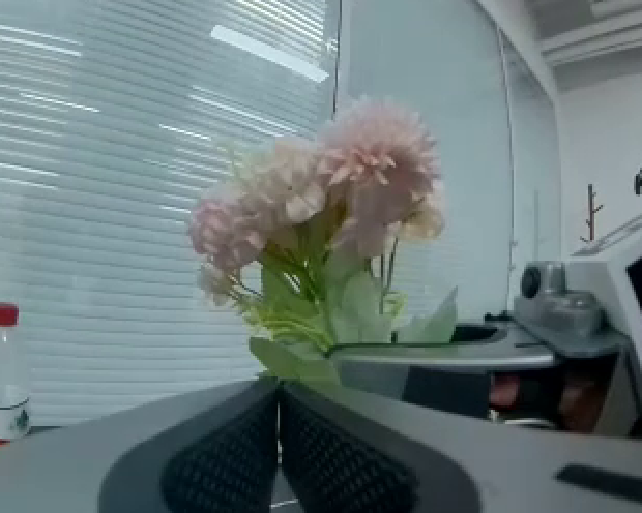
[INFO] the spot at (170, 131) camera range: 0.494 meters
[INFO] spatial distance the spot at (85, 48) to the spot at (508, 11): 2.383 meters
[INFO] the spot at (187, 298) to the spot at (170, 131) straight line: 0.312 meters
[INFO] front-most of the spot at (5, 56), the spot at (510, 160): the spot at (5, 56)
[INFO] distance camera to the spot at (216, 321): 0.573 meters
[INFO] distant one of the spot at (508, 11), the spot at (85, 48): the spot at (508, 11)
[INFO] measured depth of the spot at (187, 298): 0.536 meters
